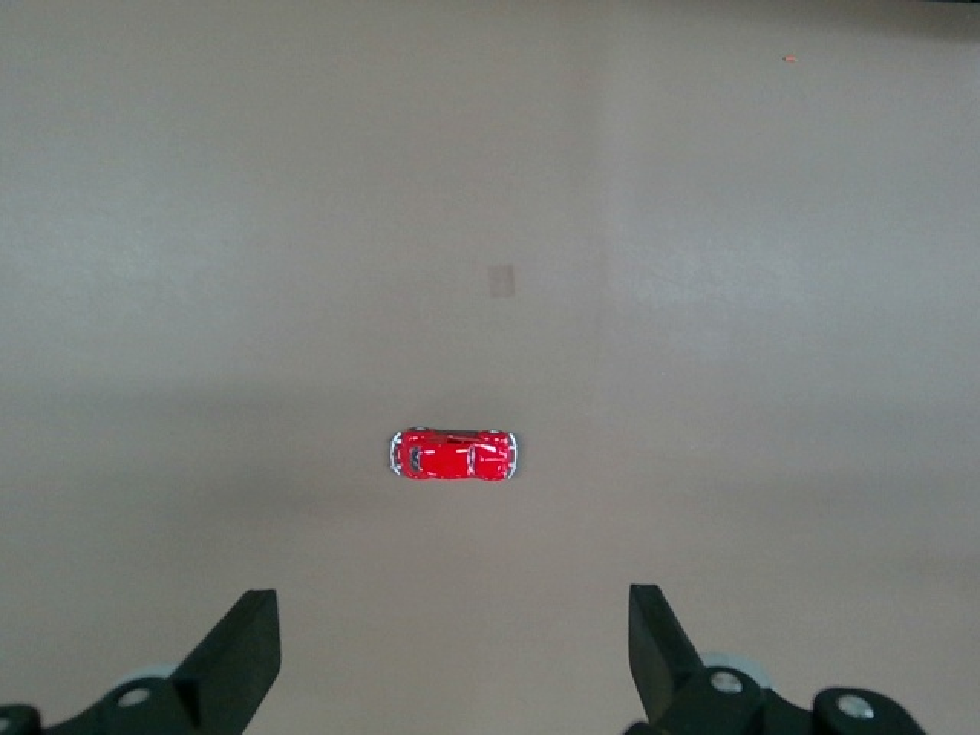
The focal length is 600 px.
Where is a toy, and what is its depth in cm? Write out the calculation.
Position in the image: (454, 455)
Edges: (389, 454), (516, 456)
Span in pixels = sqrt((516 - 389)^2 + (456 - 454)^2) = 127 px
Physical span ≈ 11.8 cm
Depth = focal length * physical span / span in pixels = 600 * 11.8 / 127 = 55.7 cm
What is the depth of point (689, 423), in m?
0.578
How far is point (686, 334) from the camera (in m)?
0.569
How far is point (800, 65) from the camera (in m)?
0.548
